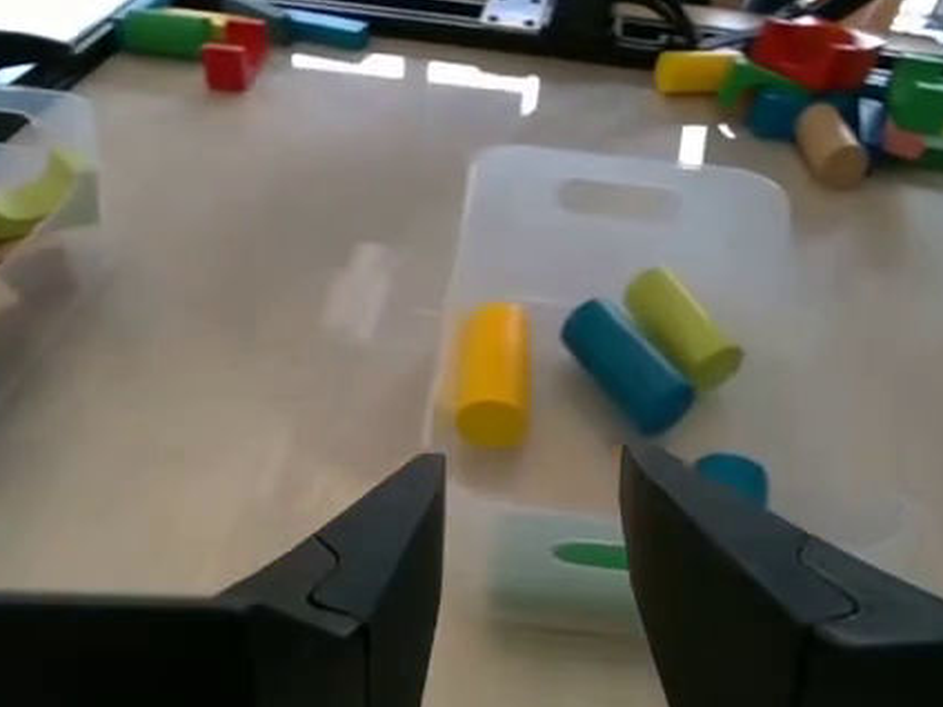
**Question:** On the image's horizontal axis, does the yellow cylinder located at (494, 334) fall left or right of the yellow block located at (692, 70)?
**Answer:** left

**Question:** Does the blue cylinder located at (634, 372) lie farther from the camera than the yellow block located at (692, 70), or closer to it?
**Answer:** closer

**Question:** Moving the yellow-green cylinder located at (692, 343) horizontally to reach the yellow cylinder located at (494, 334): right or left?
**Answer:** left

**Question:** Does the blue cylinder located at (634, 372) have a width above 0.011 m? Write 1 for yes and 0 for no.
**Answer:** 1

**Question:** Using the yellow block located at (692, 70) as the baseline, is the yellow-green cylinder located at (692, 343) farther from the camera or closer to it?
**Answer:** closer

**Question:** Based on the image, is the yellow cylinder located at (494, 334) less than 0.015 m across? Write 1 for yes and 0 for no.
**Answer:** 0

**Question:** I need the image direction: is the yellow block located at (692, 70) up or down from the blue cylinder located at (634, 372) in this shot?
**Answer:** up

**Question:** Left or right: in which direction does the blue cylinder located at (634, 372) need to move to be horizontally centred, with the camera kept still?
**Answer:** left

